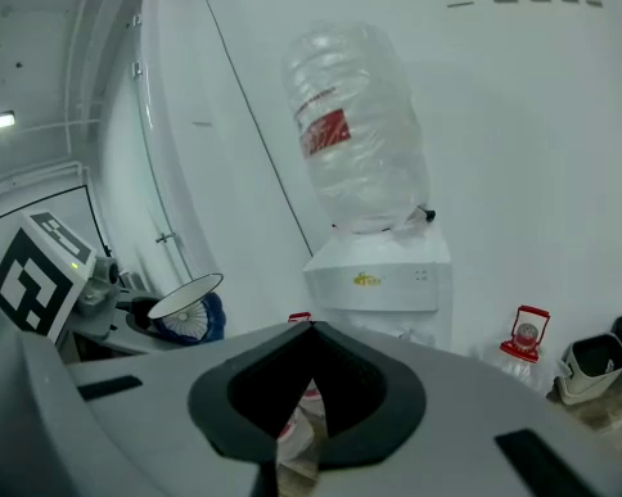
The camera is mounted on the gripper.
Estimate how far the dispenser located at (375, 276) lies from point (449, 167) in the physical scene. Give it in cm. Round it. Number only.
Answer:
38
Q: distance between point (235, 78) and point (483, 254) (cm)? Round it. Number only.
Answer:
108
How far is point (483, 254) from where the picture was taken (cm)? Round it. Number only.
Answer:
48
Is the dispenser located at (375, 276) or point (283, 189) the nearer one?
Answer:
dispenser located at (375, 276)
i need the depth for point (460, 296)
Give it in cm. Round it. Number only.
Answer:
56
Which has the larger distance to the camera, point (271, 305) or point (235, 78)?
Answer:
point (271, 305)
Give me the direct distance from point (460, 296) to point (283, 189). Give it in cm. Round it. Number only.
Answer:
73
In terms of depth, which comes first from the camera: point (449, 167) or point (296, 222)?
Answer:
point (449, 167)
